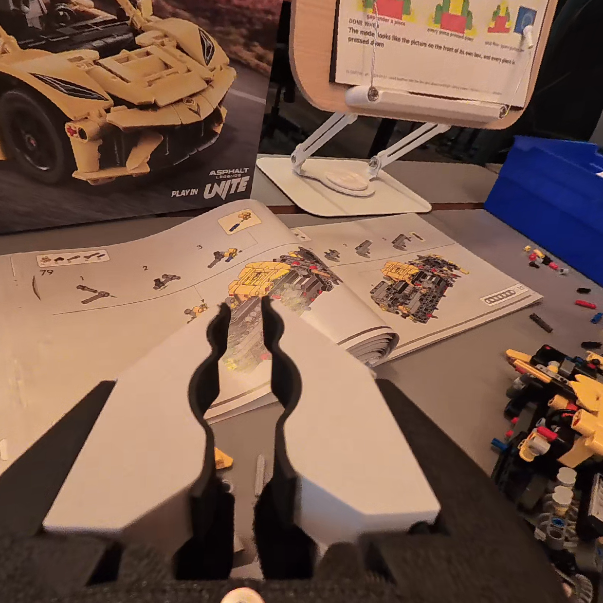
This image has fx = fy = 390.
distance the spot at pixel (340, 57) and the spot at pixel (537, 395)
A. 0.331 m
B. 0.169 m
A.
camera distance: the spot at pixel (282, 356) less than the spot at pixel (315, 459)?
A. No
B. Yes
A.
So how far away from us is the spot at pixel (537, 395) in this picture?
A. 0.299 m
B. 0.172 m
A.
